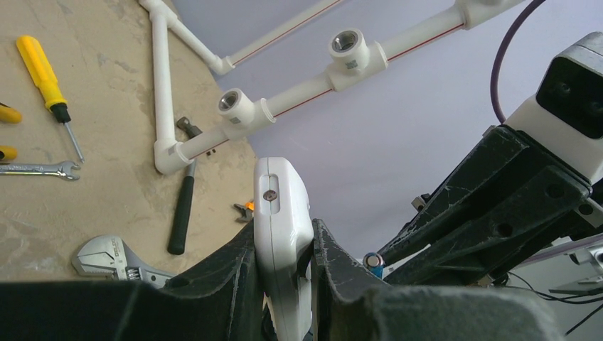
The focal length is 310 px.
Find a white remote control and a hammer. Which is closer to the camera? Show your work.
White remote control: pixel (282, 213), depth ~ 10.7 cm
Hammer: pixel (183, 206), depth ~ 42.5 cm
Depths: 10.7 < 42.5
Closer to the camera: white remote control
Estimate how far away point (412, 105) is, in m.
0.724
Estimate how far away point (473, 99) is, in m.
0.703
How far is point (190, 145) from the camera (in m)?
0.404
